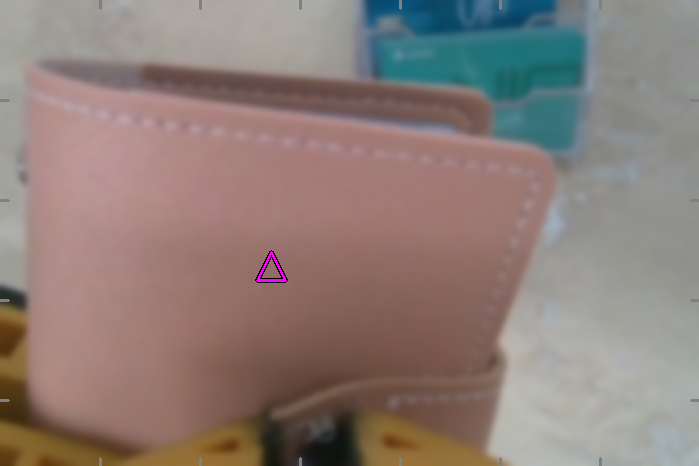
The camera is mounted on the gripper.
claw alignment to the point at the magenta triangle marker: Left 1 centimeter; up 3 centimeters.
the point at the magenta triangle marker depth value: 8 centimeters.
